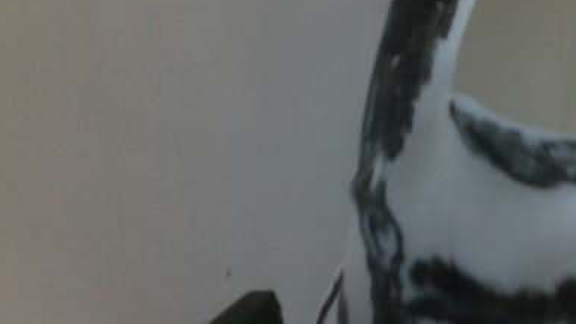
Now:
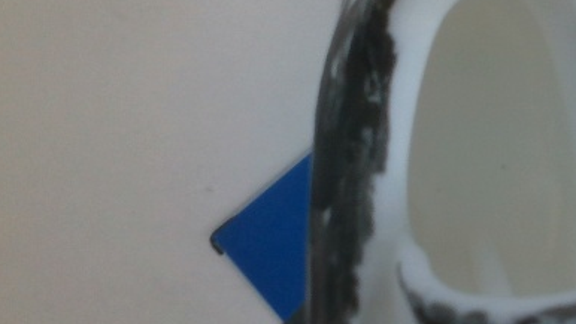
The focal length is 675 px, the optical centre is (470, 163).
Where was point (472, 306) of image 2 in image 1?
moved
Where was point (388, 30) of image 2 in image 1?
moved
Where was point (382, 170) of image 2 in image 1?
moved
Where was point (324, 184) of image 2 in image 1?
on the gripper
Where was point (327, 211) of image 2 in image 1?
on the gripper
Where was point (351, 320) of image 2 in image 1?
on the gripper
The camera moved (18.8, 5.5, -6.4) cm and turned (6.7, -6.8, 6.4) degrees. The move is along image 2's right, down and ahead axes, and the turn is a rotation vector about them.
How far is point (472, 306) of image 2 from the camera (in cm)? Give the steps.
Same point in image 1: it moved, so can't triangulate
Depth by eye ≈ 8.1 cm
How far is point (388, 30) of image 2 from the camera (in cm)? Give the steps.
Same point in image 1: it moved, so can't triangulate
Depth by eye ≈ 9.6 cm
